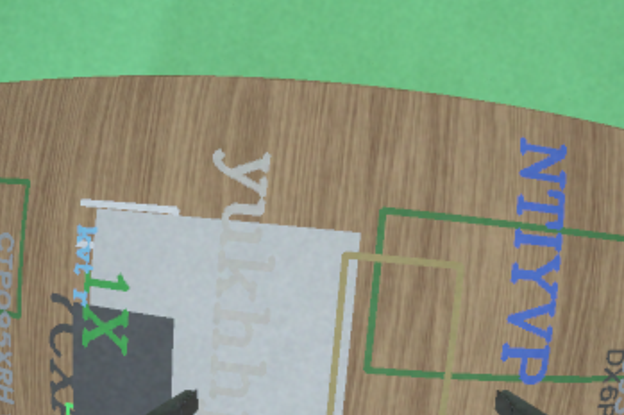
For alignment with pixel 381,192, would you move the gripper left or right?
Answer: That's right.
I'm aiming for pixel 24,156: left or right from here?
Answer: It's left for pixel 24,156.
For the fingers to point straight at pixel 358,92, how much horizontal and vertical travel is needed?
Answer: Translate 0.6 centimetres to the right and 11.8 centimetres up.
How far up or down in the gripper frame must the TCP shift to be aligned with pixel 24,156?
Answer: Approximately 9.5 centimetres up.
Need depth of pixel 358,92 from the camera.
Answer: Pixel 358,92 sits about 21.0 centimetres away.
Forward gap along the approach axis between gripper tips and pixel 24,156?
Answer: Estimated 8.0 centimetres.
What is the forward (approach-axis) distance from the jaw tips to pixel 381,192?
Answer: That'd be 8.0 centimetres.
